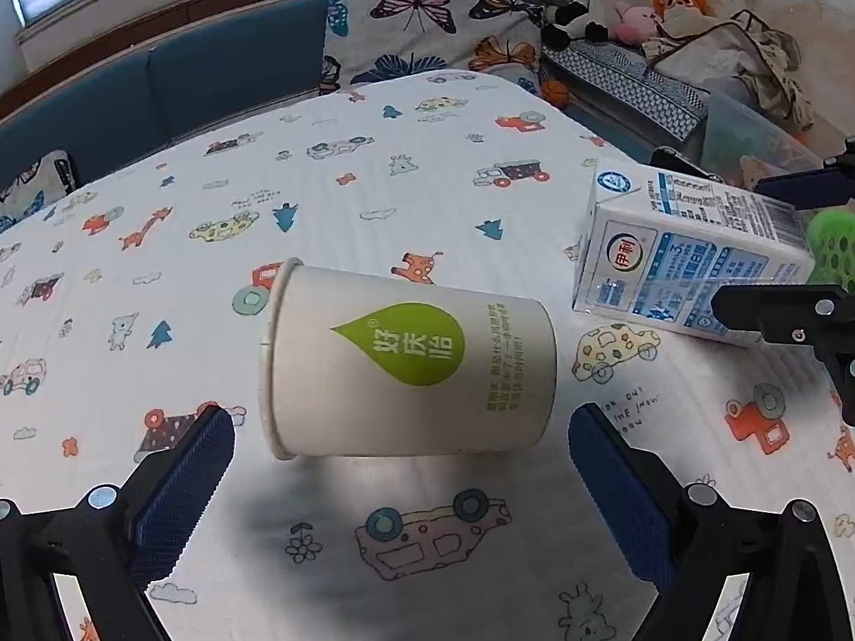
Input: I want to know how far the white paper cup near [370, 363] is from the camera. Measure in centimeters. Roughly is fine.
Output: 11
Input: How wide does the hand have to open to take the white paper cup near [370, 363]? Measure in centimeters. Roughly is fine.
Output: 5
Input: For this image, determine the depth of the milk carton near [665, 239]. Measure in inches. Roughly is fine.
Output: 6
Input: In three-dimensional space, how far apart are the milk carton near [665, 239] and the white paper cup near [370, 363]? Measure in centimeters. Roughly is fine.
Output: 12
